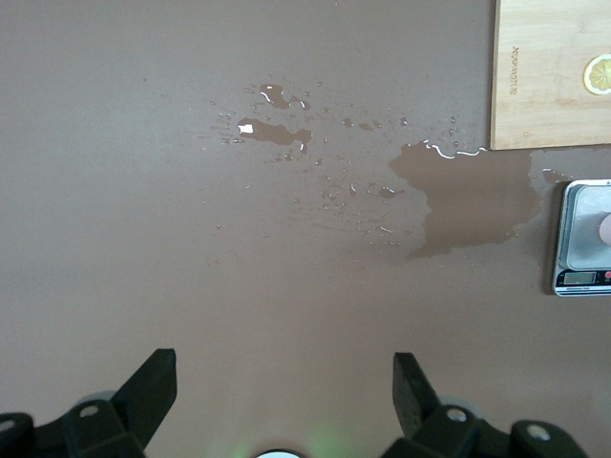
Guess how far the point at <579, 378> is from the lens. approx. 0.707 m
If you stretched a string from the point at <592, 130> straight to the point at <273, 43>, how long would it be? approx. 0.527 m
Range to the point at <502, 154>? approx. 0.609 m
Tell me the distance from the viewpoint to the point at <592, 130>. approx. 0.592 m
